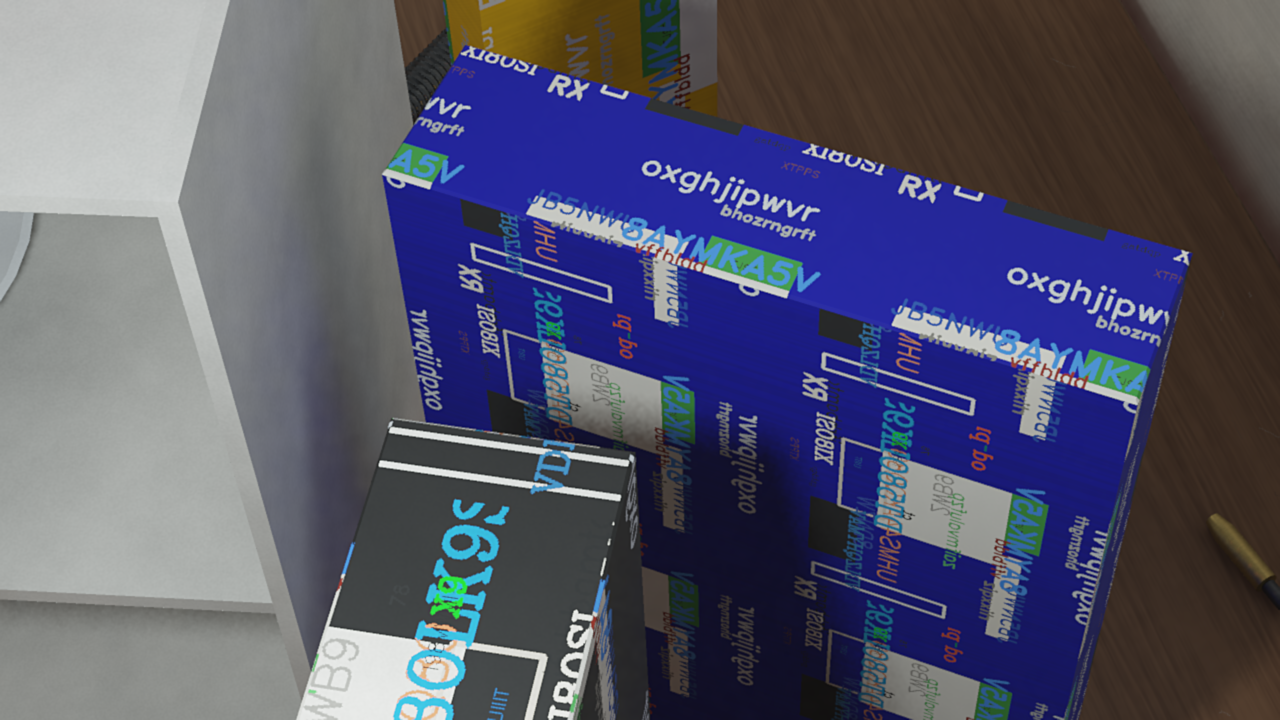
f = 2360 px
Question: Which would the camera see as farther away: the box at (794, 390) or the plug at (1244, 557)? Return JSON.
Answer: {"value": "plug"}

Question: What distance separates the spot at pixel (879, 139) from the camera? I need it in millimetres. Return JSON.
Answer: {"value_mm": 977}

Question: Depth estimate for the spot at pixel (114, 684), please. I need it in millimetres. Return JSON.
Answer: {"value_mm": 824}

Question: Find the real distance, not the image one, between the spot at pixel (849, 652) and the spot at pixel (352, 518). I need it in millimetres. Return JSON.
Answer: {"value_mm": 157}

Question: Could you figure out which of the spot at pixel (189, 95) and the spot at pixel (352, 518) is farther away? Return JSON.
Answer: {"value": "spot at pixel (352, 518)"}

Question: Estimate the distance from the camera to the spot at pixel (849, 652). I need it in millimetres. Return JSON.
Answer: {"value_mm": 711}

Question: How far are the plug at (1244, 557) and the box at (794, 390) from each other? I need it in millimetres. Return JSON.
Answer: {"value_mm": 289}

Question: How far off is the spot at pixel (879, 139) from the spot at pixel (1184, 711)? I need it in millimetres. Return JSON.
Answer: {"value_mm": 283}

